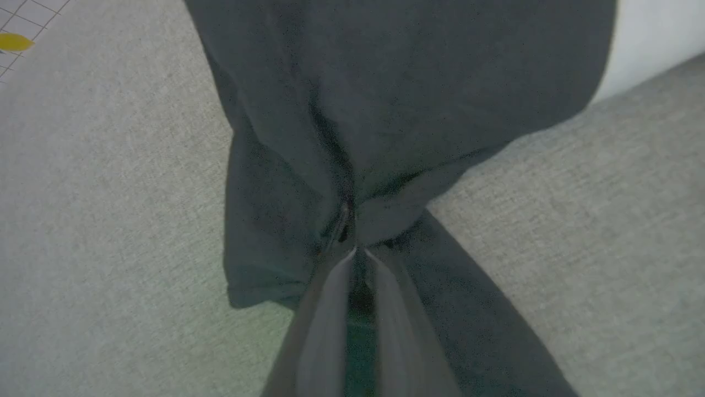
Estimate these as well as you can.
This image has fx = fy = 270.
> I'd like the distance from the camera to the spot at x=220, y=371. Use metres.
0.116 m
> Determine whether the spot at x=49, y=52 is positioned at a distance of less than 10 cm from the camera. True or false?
false
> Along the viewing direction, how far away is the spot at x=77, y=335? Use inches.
5.4 in
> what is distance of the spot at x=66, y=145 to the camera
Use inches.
6.1 in
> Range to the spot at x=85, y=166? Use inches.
5.9 in
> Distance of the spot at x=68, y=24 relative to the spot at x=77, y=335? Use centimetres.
19.3 cm
